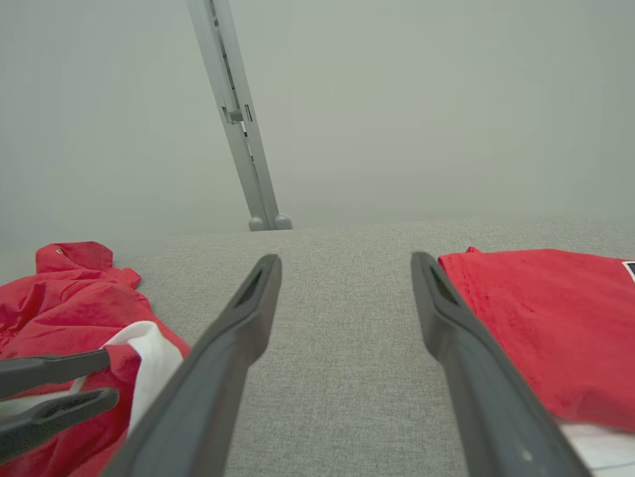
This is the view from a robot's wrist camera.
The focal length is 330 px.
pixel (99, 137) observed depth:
800 mm
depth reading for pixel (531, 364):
184 mm
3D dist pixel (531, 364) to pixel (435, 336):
146 mm
